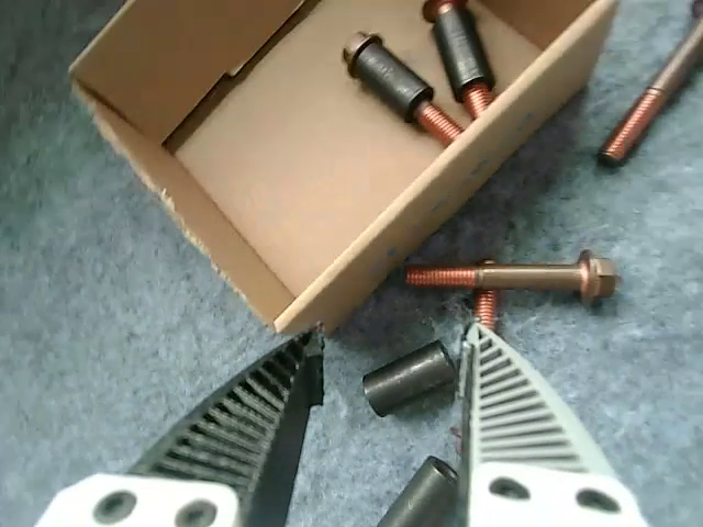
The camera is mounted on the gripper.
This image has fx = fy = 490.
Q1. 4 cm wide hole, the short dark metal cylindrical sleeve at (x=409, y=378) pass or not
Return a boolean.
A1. true

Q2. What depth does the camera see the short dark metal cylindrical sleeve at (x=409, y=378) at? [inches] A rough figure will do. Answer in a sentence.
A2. The short dark metal cylindrical sleeve at (x=409, y=378) has a depth from the camera of 7 in.

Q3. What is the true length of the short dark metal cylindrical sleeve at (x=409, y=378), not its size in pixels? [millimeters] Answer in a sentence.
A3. The actual length of the short dark metal cylindrical sleeve at (x=409, y=378) is close to 36 mm.

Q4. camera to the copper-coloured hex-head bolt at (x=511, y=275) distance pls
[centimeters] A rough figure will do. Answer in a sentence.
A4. The copper-coloured hex-head bolt at (x=511, y=275) is at a depth of 19 cm.

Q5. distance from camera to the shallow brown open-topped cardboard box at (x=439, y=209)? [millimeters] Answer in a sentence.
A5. In this image, the depth of the shallow brown open-topped cardboard box at (x=439, y=209) is roughly 189 mm.

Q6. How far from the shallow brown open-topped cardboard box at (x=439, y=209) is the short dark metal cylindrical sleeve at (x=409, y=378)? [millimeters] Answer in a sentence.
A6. Taking depth into account, the short dark metal cylindrical sleeve at (x=409, y=378) and the shallow brown open-topped cardboard box at (x=439, y=209) are 65 mm apart.

